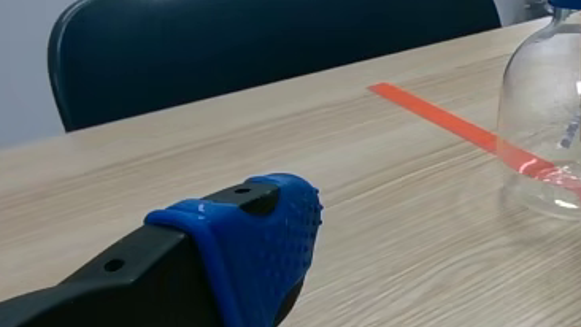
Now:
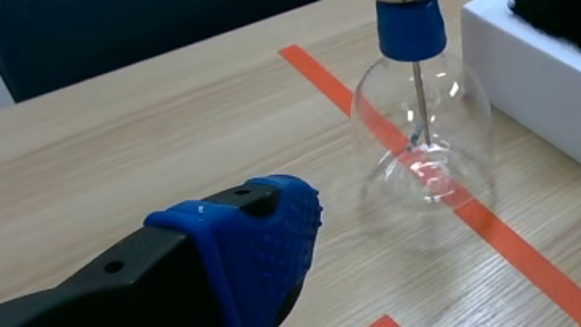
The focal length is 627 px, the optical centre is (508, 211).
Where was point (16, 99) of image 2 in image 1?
[71, 127]
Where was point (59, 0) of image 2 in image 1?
[133, 33]
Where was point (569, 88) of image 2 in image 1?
out of view
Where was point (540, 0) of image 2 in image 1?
out of view
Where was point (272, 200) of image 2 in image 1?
on the gripper
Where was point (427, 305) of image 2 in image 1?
out of view
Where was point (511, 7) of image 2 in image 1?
out of view
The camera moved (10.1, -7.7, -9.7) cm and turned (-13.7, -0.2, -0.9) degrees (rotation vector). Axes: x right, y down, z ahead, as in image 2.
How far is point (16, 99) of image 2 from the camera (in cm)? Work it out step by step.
Same point in image 1: (71, 127)
Lens distortion: too large to triangulate
Depth ≈ 53.6 cm
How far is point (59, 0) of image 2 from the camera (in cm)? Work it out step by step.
Same point in image 1: (133, 33)
Lens distortion: too large to triangulate
Depth ≈ 55.0 cm
